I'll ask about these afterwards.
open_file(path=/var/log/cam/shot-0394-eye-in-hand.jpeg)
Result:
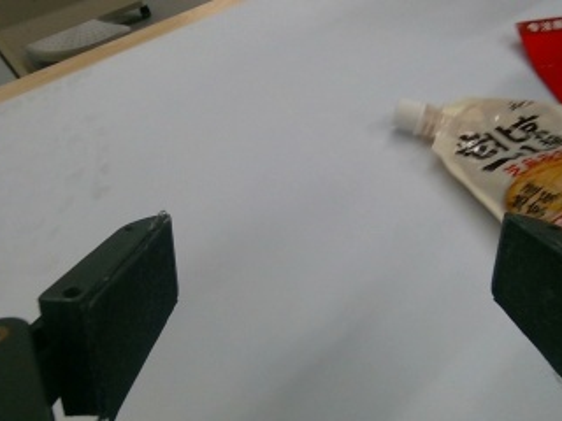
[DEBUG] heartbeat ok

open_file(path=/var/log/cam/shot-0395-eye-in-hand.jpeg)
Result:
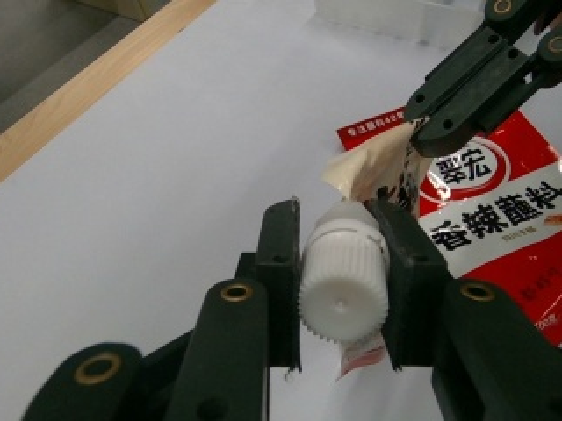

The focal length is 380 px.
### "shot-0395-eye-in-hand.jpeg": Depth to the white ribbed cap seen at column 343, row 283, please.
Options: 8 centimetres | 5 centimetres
8 centimetres

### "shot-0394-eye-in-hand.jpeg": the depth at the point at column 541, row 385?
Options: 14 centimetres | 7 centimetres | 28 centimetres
14 centimetres

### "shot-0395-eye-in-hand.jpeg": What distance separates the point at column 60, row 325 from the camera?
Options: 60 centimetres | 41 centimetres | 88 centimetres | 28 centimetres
28 centimetres

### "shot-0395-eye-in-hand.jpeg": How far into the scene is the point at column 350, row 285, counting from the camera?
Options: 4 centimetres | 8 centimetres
8 centimetres

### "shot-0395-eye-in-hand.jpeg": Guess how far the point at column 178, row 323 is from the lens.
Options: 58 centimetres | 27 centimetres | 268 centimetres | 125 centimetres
27 centimetres

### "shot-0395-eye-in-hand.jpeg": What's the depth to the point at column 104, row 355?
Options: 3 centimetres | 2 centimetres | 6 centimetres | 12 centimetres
6 centimetres

